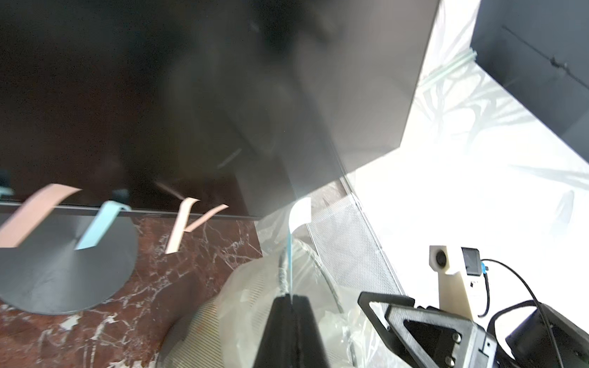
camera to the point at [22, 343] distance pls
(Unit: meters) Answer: 0.281
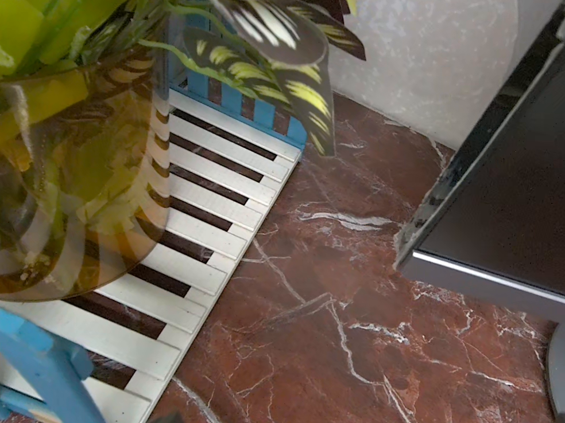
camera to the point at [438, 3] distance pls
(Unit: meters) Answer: 0.428
